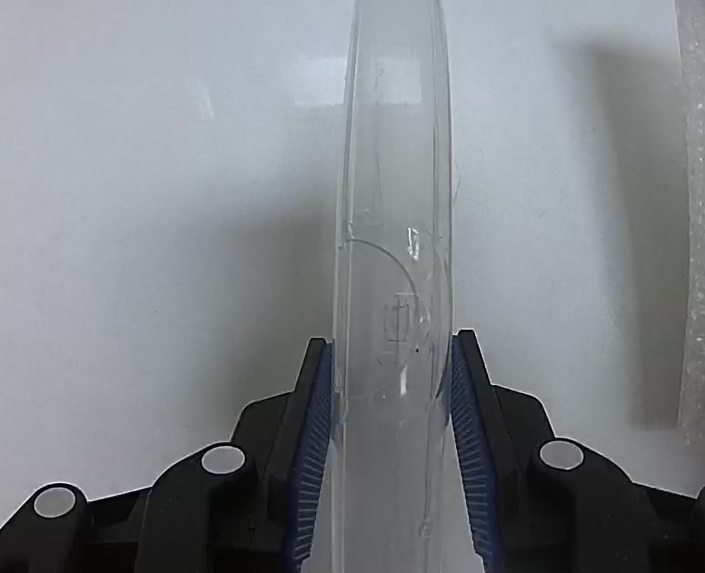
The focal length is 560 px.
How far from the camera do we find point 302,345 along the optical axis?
0.846 feet

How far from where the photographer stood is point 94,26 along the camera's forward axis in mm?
331

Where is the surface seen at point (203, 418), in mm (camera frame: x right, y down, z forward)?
(-68, 61, 245)

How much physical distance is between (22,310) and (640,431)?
1.048ft

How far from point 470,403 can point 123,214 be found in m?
0.24

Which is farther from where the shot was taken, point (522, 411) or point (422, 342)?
point (422, 342)

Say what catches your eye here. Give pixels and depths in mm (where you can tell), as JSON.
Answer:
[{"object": "long clear plastic case", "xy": [394, 191]}, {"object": "white counter", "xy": [76, 191], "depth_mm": 285}]

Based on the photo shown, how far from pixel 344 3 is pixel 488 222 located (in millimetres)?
182

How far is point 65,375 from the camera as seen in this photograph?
0.25 meters

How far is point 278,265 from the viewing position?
272 mm

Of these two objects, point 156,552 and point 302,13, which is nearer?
point 156,552

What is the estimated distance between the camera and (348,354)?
0.13 meters

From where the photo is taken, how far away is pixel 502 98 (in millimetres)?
306

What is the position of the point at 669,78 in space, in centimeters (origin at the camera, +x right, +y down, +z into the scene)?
(21.5, -13.8, 31.8)

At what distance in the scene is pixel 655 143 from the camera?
0.30 m

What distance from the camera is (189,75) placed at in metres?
0.31

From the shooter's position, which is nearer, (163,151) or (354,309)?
(354,309)

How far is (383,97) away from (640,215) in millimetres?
212
